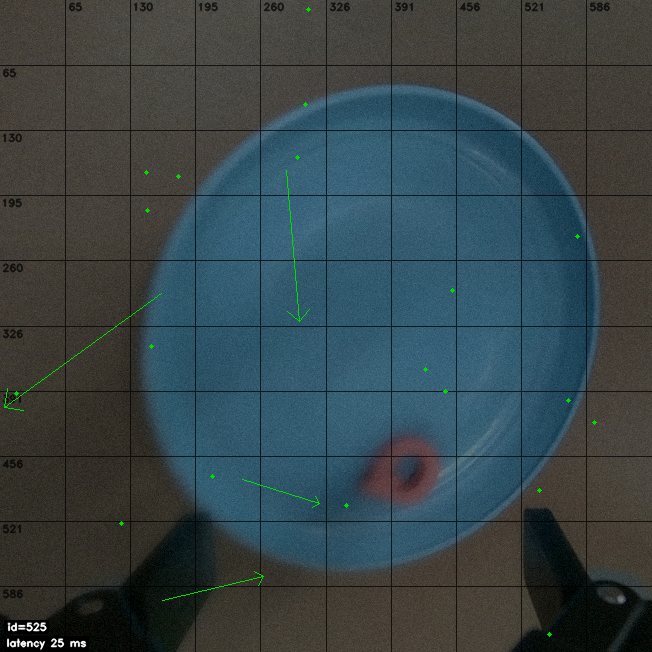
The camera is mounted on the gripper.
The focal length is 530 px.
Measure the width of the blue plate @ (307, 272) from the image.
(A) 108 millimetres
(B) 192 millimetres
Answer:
(B)
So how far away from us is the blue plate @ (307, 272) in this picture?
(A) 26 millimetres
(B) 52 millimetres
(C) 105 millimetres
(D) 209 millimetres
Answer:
(D)
